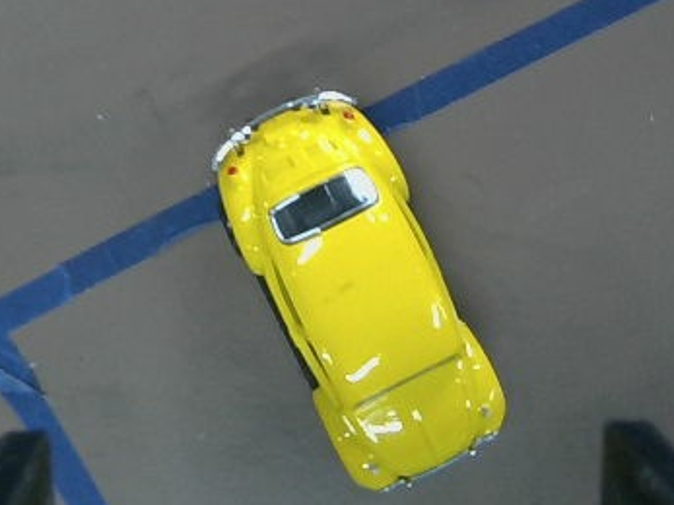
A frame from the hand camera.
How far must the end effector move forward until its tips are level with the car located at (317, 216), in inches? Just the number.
2.5
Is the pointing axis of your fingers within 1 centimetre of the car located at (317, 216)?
no
